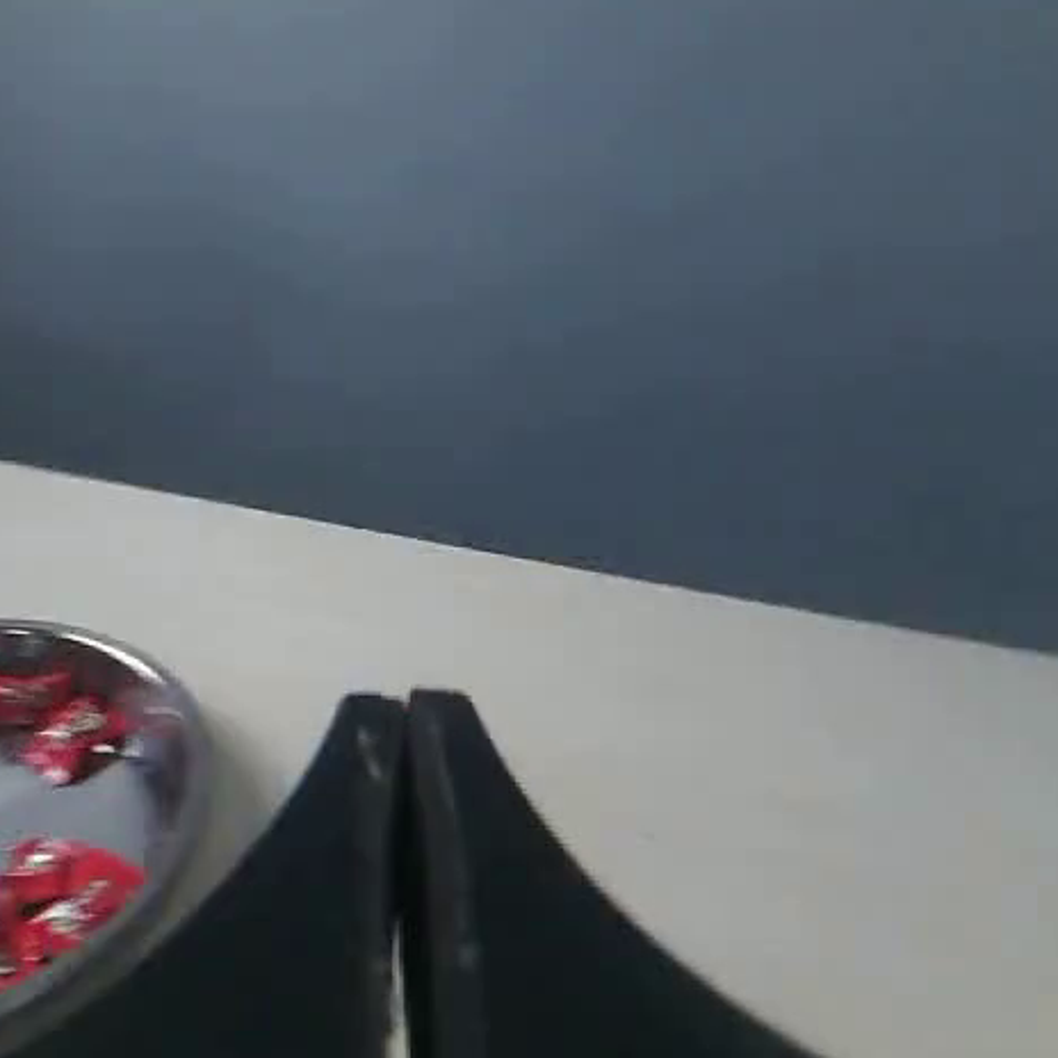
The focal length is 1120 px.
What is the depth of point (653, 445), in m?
0.856
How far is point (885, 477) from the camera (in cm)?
81.6
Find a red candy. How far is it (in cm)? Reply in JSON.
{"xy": [80, 735], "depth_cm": 50.9}
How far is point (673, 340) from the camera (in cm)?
81.2
